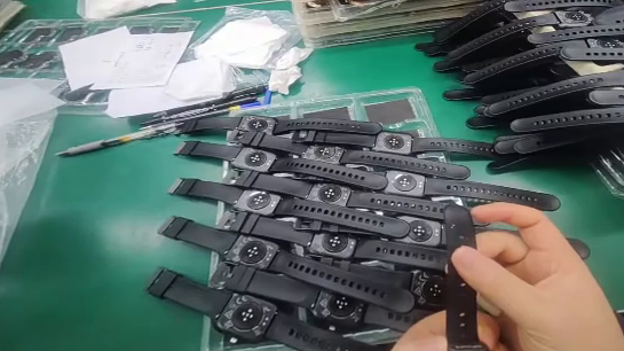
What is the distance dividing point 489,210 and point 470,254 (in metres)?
0.038

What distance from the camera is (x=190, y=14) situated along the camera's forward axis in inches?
22.28

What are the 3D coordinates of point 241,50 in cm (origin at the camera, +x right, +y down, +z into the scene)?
(-10.1, -22.3, 48.5)

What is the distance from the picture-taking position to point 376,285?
0.319m

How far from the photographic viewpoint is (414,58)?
1.453 feet

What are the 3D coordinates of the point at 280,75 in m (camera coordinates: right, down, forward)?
(-0.042, -0.164, 0.450)

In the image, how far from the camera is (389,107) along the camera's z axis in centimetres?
41.4

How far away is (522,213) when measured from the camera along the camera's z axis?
22.7 centimetres

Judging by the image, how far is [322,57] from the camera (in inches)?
19.16

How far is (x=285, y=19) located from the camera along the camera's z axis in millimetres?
522

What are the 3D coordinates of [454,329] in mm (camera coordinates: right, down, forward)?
(80, 106, 226)

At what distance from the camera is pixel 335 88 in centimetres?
46.0

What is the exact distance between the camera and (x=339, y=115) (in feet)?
1.397

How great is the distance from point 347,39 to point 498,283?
420mm
